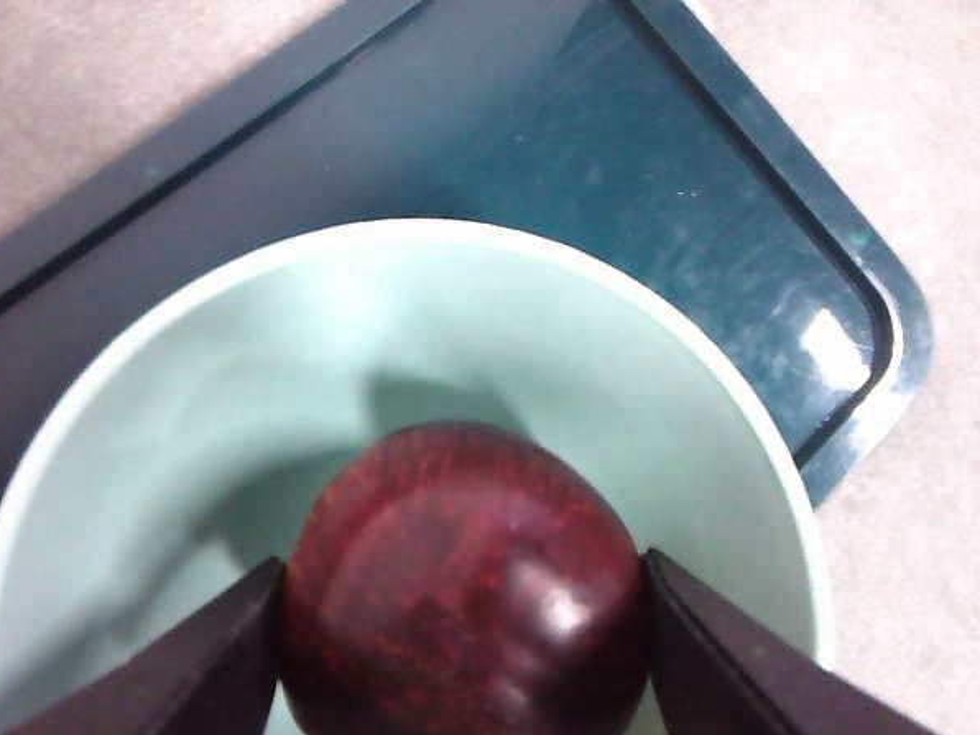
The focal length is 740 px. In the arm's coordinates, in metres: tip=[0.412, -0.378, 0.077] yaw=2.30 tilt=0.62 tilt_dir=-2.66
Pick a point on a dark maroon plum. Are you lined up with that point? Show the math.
Dark maroon plum: pixel (462, 607)
Where the gripper would land if lowered straight down: (472, 574)
Error right in the image ≈ -0.006 m
Error up in the image ≈ -0.004 m
Image right, in the arm's axes = (cos(yaw), sin(yaw)) = (cos(2.30), sin(2.30)) = (-0.666, 0.746)
Image up, in the arm's axes = (-sin(yaw), cos(yaw)) = (-0.746, -0.666)
Move = error right × image right + error up × image up = -0.006 × (-0.666, 0.746) + (-0.004) × (-0.746, -0.666) = (0.007, -0.002) m
New position = tip + move = (0.412, -0.378) + (0.007, -0.002) = (0.419, -0.380) m
Length of the move = √(0.007² + (-0.002)²) = 0.007 m
Lined up (within 0.02 m)? 0.007 < 0.02, so yes
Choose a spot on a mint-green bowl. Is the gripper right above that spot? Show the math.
Mint-green bowl: pixel (421, 313)
Where the gripper would land if lowered straight down: (472, 574)
Error right in the image ≈ -0.008 m
Error up in the image ≈ 0.048 m
Image right, in the arm's axes = (cos(yaw), sin(yaw)) = (cos(2.30), sin(2.30)) = (-0.666, 0.746)
Image up, in the arm's axes = (-sin(yaw), cos(yaw)) = (-0.746, -0.666)
Move = error right × image right + error up × image up = -0.008 × (-0.666, 0.746) + 0.048 × (-0.746, -0.666) = (-0.030, -0.038) m
New position = tip + move = (0.412, -0.378) + (-0.030, -0.038) = (0.382, -0.416) m
Length of the move = √((-0.030)² + (-0.038)²) = 0.048 m
Lined up (within 0.02 m)? 0.048 ≥ 0.02, so no
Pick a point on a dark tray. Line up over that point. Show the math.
Dark tray: pixel (587, 134)
Where the gripper would land if lowered straight down: (472, 574)
Error right in the image ≈ 0.036 m
Error up in the image ≈ 0.108 m
Image right, in the arm's axes = (cos(yaw), sin(yaw)) = (cos(2.30), sin(2.30)) = (-0.666, 0.746)
Image up, in the arm's axes = (-sin(yaw), cos(yaw)) = (-0.746, -0.666)
Move = error right × image right + error up × image up = 0.036 × (-0.666, 0.746) + 0.108 × (-0.746, -0.666) = (-0.105, -0.045) m
New position = tip + move = (0.412, -0.378) + (-0.105, -0.045) = (0.307, -0.423) m
Length of the move = √((-0.105)² + (-0.045)²) = 0.114 m
Already lined up (within 0.02 m)? 0.114 ≥ 0.02, so no
